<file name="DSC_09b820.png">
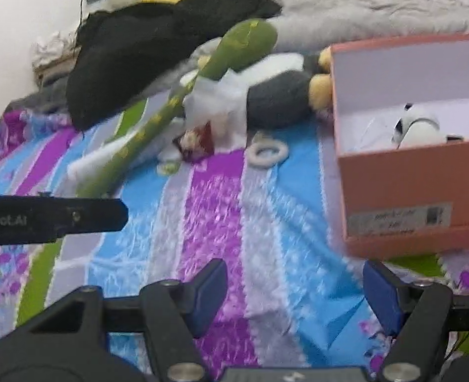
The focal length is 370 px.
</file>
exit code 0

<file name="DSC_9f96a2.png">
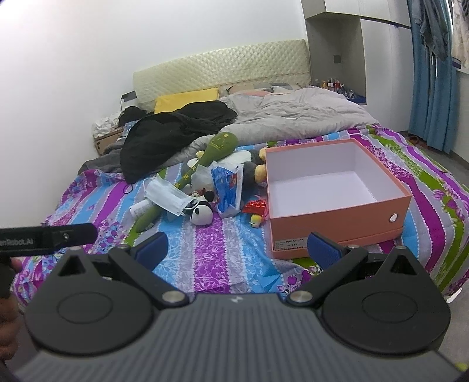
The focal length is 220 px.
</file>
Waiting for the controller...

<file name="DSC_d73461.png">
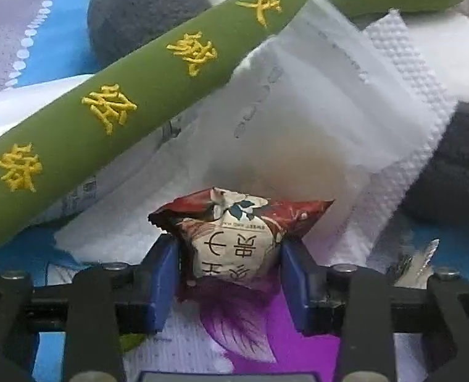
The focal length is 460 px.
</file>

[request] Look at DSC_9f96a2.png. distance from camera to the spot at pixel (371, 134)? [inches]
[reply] About 34.8 in.
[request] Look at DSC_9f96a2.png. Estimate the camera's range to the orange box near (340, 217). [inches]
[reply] About 14.8 in.
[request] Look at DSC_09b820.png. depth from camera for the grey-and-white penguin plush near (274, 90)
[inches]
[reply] About 20.6 in.
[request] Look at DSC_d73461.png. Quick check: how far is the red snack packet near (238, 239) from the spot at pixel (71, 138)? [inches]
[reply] About 2.5 in.
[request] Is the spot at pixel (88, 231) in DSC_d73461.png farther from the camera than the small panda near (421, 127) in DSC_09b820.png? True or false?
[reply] False.
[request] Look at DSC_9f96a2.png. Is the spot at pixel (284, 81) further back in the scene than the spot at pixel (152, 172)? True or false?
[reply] True.
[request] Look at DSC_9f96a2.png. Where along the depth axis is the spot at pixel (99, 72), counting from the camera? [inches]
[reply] About 69.6 in.
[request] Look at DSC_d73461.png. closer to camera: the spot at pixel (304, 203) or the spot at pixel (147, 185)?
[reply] The spot at pixel (304, 203).
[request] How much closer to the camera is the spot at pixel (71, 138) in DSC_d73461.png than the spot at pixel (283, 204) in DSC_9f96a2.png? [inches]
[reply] 18.4 in.
